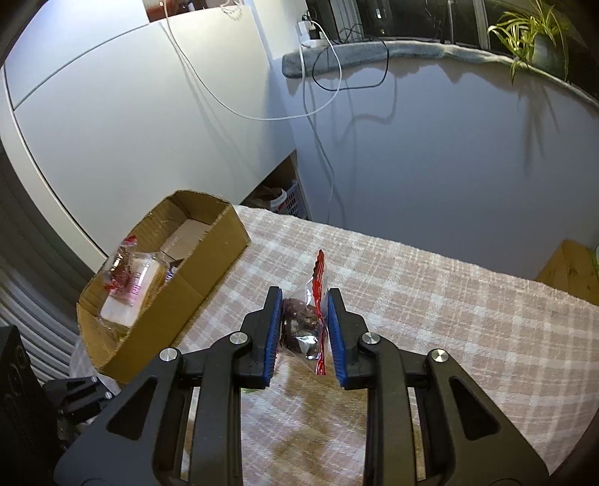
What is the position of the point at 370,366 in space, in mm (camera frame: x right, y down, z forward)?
(24, 45, 67)

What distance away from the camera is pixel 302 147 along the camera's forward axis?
2.389ft

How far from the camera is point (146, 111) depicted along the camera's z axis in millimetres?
317

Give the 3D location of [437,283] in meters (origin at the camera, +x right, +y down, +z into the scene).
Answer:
(0.134, 0.047, 0.195)

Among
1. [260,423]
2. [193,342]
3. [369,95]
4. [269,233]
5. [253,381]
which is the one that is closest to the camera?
[253,381]

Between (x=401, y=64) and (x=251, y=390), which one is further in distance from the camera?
(x=401, y=64)

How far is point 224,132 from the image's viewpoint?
49.5cm

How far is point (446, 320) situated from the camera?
0.554 ft

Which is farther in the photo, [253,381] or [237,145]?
[237,145]

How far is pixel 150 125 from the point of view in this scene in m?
0.337

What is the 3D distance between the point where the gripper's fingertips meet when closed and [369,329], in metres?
0.094

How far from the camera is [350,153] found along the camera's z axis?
0.650 m

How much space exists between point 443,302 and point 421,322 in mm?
30

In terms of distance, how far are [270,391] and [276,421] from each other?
0.030 m

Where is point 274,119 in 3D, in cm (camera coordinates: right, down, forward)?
(-7.7, -34.6, 61.7)

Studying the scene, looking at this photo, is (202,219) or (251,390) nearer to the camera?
(251,390)

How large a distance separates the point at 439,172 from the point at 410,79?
25.8 centimetres

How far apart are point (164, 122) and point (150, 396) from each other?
0.475 m

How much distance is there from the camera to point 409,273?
0.212 m

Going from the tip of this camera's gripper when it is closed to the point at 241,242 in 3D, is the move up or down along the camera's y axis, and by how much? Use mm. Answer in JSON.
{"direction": "up", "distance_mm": 29}

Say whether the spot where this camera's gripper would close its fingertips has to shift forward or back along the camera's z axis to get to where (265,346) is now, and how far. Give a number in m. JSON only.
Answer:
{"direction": "back", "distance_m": 0.053}

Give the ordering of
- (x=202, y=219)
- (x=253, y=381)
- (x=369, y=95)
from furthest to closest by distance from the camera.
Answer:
1. (x=369, y=95)
2. (x=202, y=219)
3. (x=253, y=381)

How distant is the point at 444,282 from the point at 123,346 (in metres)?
0.321

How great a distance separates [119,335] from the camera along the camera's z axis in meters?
0.214

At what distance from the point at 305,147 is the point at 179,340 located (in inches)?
26.31

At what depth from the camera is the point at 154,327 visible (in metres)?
0.189

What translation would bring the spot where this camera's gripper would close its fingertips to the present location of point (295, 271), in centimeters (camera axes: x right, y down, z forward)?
(-0.8, 0.2, 12.1)
